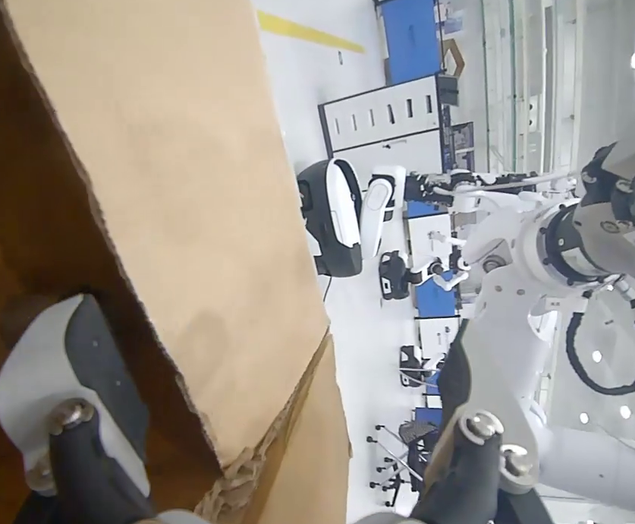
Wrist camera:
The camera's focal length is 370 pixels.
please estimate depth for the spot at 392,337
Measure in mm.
5258

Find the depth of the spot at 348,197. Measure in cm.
217.6

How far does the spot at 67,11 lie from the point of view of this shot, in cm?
8.6

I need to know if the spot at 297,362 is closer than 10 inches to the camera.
Yes

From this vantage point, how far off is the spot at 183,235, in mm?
118

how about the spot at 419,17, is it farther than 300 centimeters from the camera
Yes

